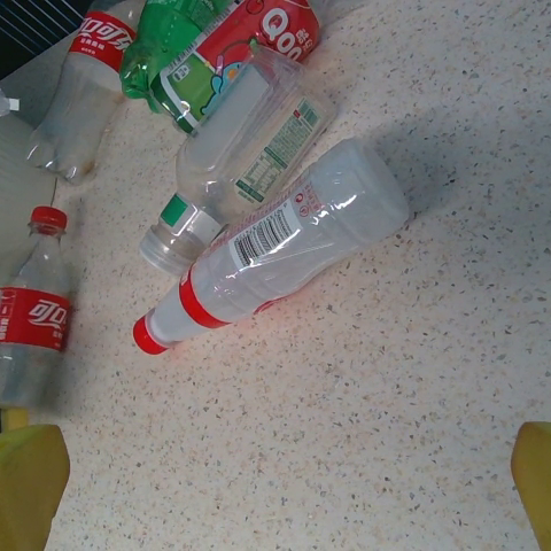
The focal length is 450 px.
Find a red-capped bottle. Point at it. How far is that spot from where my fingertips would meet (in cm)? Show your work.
Where the fingertips would meet: at (288, 447), depth ≈ 9.3 cm
Red-capped bottle: at (269, 247), depth ≈ 24.4 cm
Ahead = object depth - fingertip depth = 24.4 - 9.3 = 15.1 cm
Right of the fingertips ≈ -0.8 cm
Down from the fingertips ≈ -5.2 cm
Total distance = √(ahead² + right² + down²) = √(15.1² + (-0.8)² + (-5.2)²) = 16.0 cm
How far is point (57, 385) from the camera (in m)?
0.394
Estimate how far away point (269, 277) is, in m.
0.251
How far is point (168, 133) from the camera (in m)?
0.412
